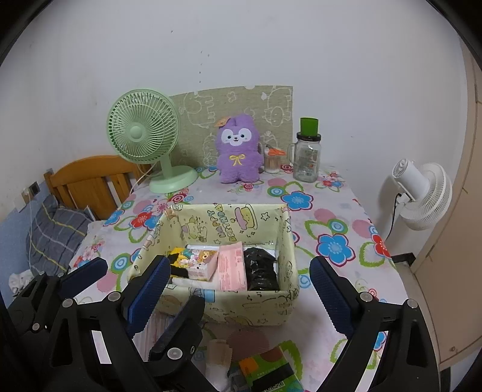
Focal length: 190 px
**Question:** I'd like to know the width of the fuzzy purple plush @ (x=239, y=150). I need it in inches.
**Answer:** Around 4.9 in, I'd say.

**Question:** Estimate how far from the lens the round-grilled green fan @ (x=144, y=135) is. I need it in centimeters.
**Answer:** Depth: 39.9 cm.

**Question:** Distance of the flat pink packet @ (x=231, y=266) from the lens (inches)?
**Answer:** 10.1 in or so.

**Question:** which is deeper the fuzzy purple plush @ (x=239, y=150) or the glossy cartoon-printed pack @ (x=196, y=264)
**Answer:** The fuzzy purple plush is more distant.

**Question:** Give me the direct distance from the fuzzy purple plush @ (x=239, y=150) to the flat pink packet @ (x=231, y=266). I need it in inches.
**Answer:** Roughly 14.2 in.

